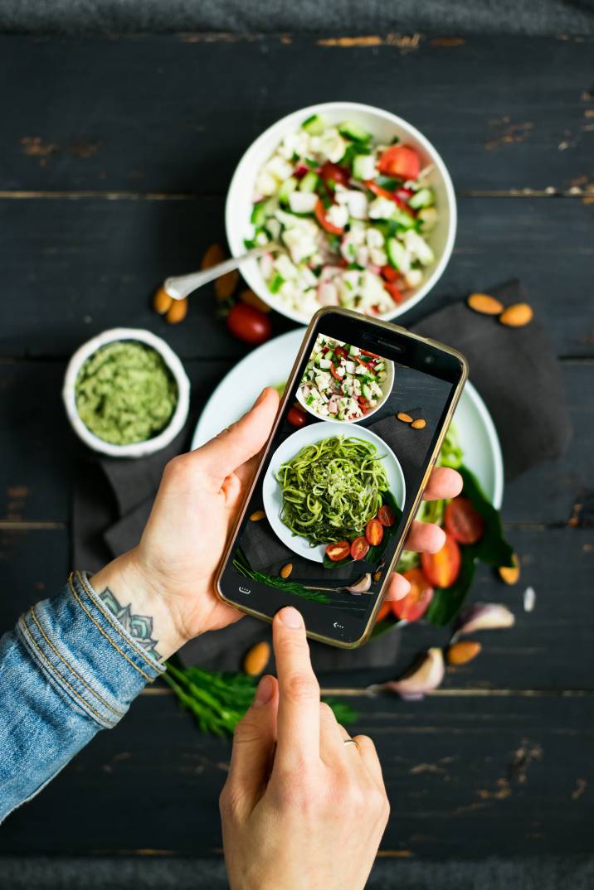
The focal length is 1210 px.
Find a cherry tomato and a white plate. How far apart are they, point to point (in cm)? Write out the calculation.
Cherry tomato: at (443, 563), depth: about 101.2 cm
White plate: at (279, 369), depth: about 100.0 cm
Offset in the image plane: about 21.3 cm
Depth offset = 101.2 - 100.0 = 1.2 cm
Distance = sqrt(offset in the image plane^2 + depth offset^2) = sqrt(21.3^2 + 1.2^2) = 21.3 cm
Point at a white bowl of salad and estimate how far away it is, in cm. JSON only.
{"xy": [343, 213], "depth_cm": 98.7}
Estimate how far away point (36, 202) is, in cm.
104.9
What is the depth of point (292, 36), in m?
1.042
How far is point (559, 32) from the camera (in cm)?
105.2
